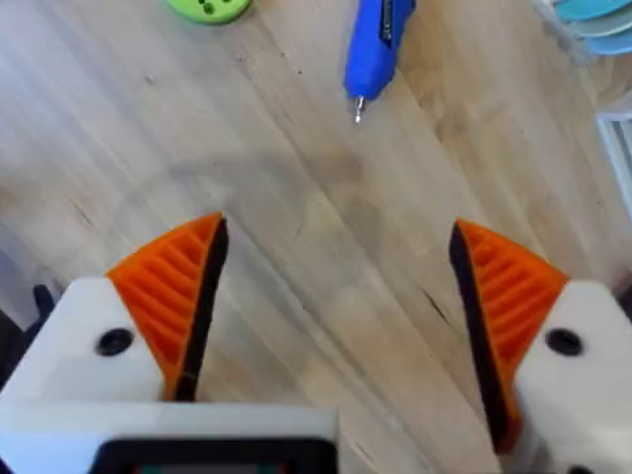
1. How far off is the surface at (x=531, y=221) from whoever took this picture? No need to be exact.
Around 56 centimeters
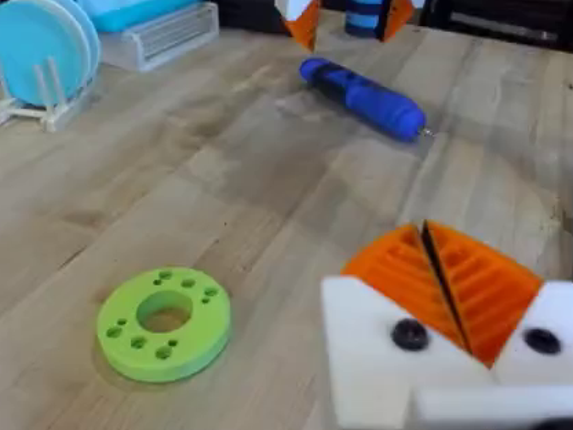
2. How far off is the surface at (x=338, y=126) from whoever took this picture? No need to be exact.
Around 60 centimeters
